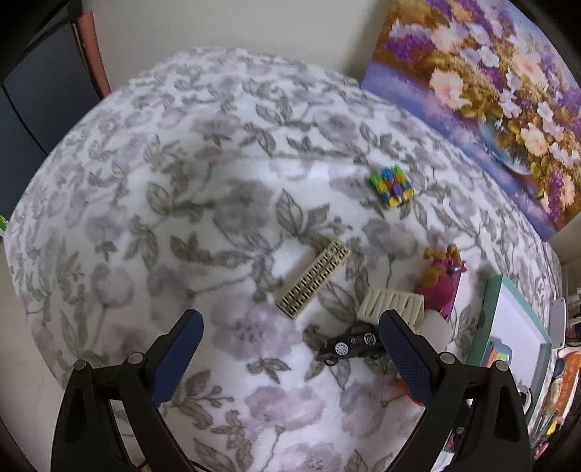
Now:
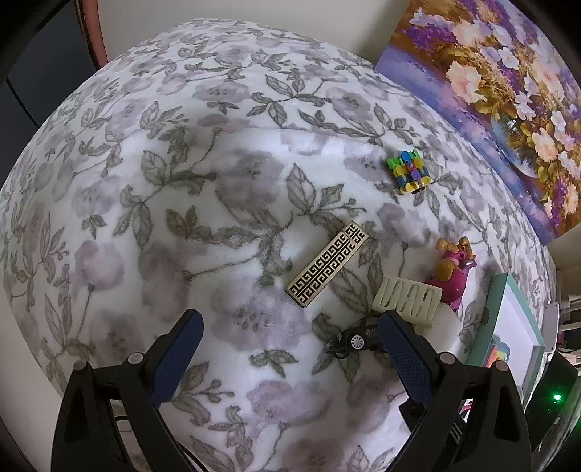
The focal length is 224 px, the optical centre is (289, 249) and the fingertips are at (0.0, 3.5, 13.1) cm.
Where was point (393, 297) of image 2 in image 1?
[376, 306]
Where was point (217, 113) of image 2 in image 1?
[212, 146]
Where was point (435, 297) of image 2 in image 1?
[415, 305]
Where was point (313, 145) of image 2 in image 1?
[300, 170]
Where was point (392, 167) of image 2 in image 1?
[375, 184]
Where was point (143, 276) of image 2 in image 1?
[152, 295]
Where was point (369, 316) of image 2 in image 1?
[355, 325]
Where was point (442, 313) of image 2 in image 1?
[429, 320]
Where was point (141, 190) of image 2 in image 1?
[147, 219]
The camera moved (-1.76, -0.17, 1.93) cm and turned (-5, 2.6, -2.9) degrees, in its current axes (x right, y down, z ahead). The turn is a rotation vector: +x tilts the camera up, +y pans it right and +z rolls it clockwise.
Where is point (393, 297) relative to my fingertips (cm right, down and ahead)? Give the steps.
Match in image 1: (376, 306)
Lens distortion: too large to triangulate
Depth by eye ≈ 14.9 cm
Right of the camera ≈ 7.7 cm
Down from the camera ≈ 3.5 cm
From the fingertips = (right, down, depth) - fingertips = (7.7, 3.5, 14.9) - (0.0, 3.5, 13.1) = (7.7, 0.0, 1.8) cm
Would closing now pinch that exact spot? no
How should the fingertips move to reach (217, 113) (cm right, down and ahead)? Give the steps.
Match in image 1: (212, 146)
Lens distortion: too large to triangulate
Depth by eye ≈ 20.3 cm
Right of the camera ≈ -7.9 cm
Down from the camera ≈ -14.9 cm
From the fingertips = (right, down, depth) - fingertips = (-7.9, -14.9, 20.3) - (0.0, 3.5, 13.1) = (-7.9, -18.4, 7.2) cm
Would closing now pinch that exact spot? no
